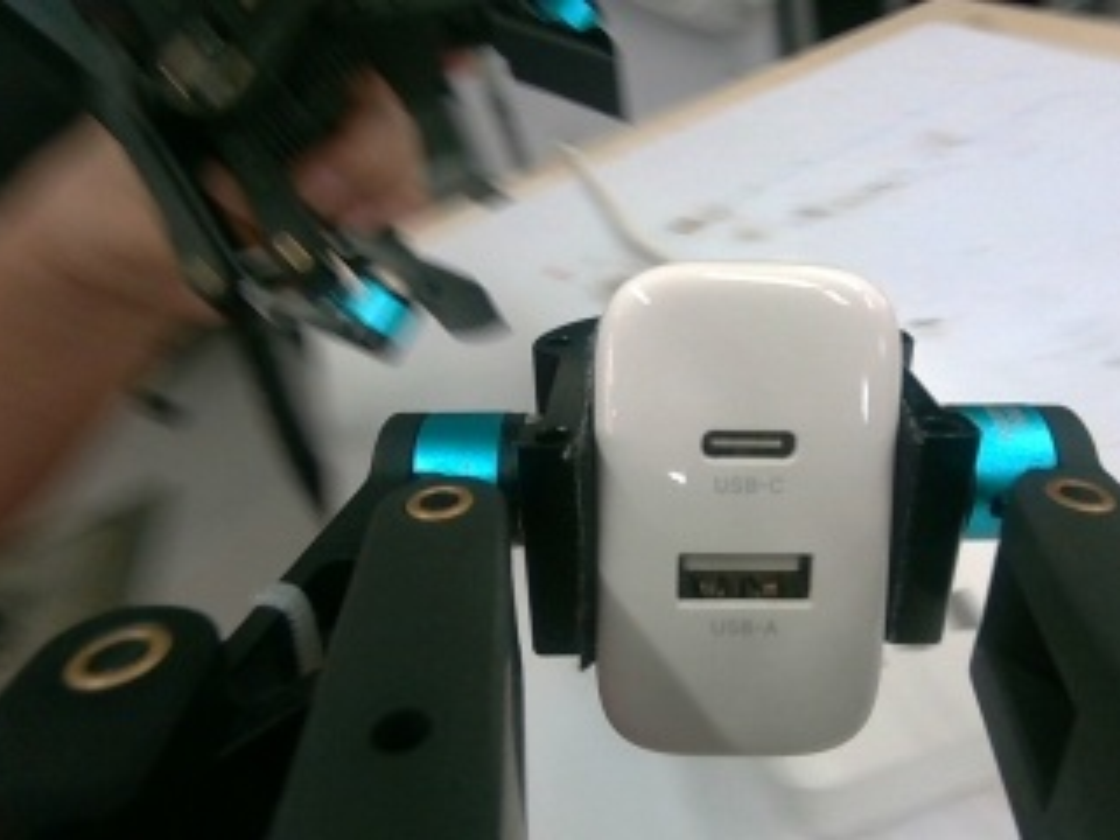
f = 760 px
I'd like to know the width of the white UGREEN charger at (750, 348). Answer in millimeters. Tell me briefly.
Probably around 35 mm.

